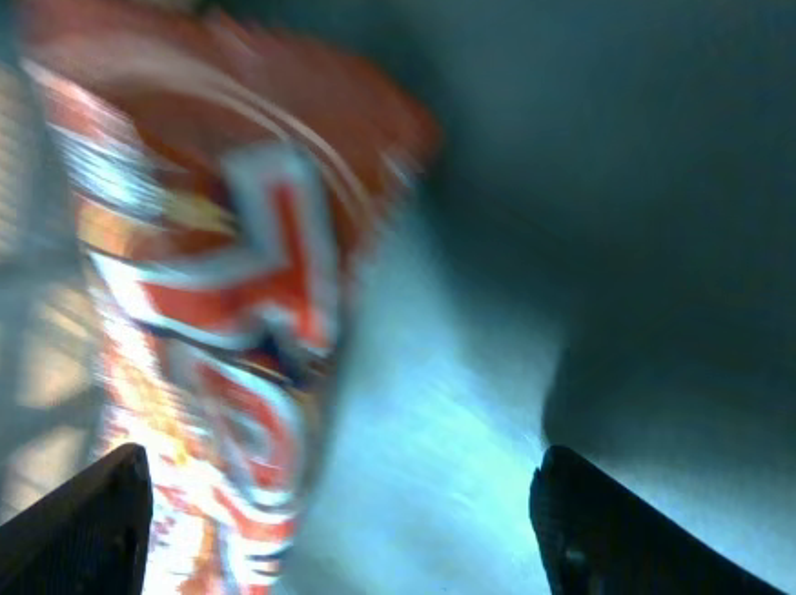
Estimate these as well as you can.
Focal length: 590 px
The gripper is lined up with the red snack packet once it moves 1.1 centimeters to the left and 5.4 centimeters up.
